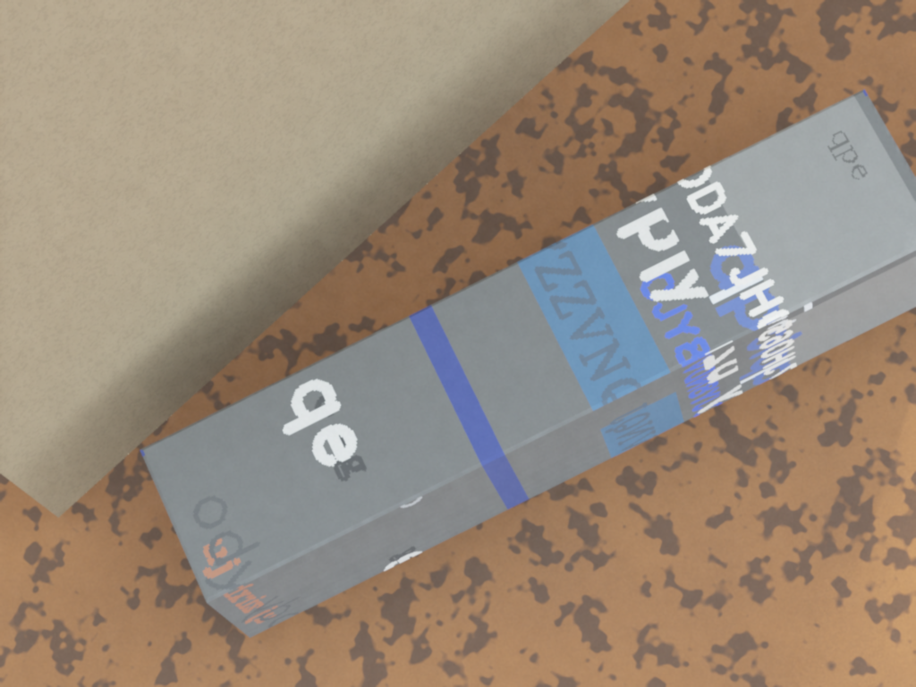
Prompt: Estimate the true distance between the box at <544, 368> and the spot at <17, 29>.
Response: ~169 mm.

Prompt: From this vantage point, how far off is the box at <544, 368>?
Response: ~590 mm.

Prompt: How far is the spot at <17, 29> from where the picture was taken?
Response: ~471 mm.

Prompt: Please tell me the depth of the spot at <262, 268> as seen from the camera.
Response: ~623 mm.

